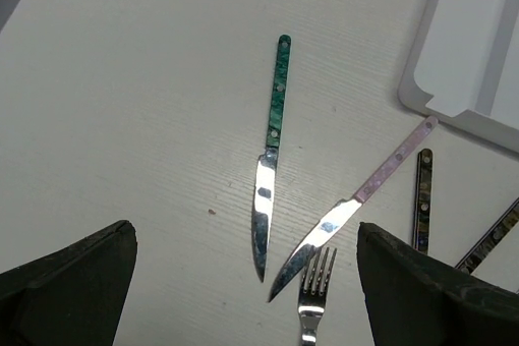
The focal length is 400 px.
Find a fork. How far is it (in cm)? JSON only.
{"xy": [314, 281], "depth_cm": 34.8}
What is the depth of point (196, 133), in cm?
36.9
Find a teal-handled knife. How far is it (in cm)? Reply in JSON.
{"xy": [268, 162], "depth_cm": 36.7}
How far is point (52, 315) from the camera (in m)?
0.092
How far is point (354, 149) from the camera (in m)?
0.378
